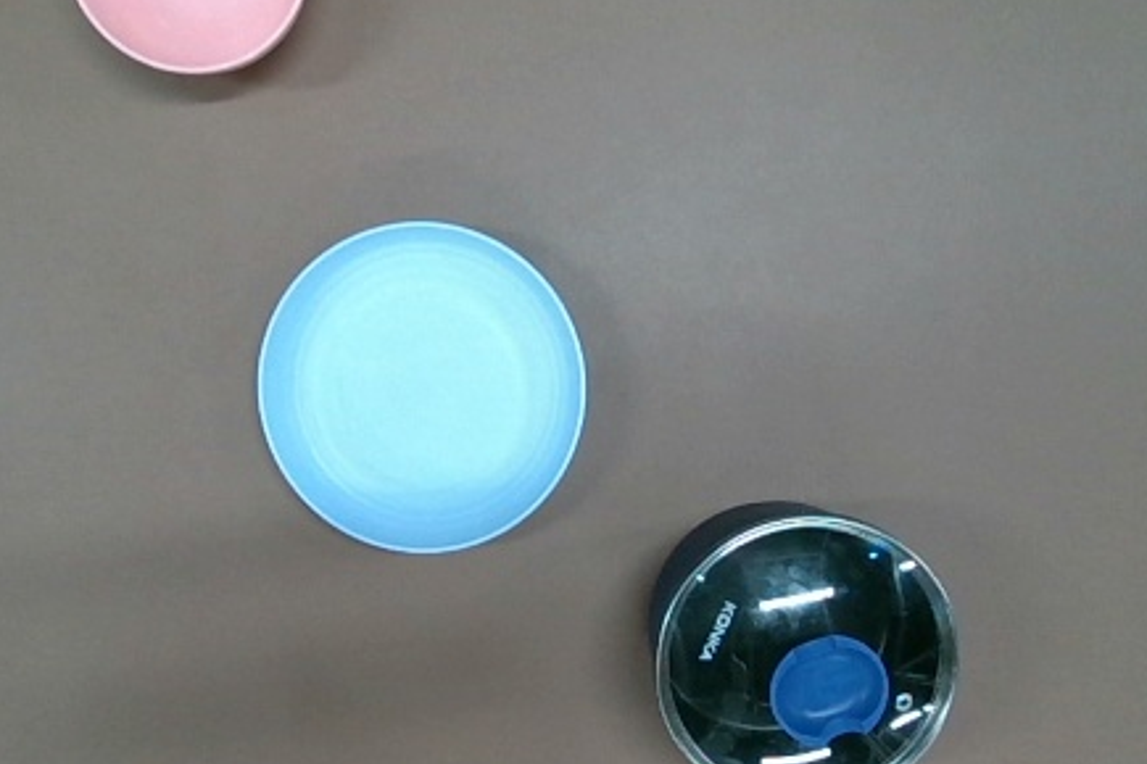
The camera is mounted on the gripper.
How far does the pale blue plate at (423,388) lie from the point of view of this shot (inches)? 25.1
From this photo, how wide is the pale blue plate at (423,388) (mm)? 199
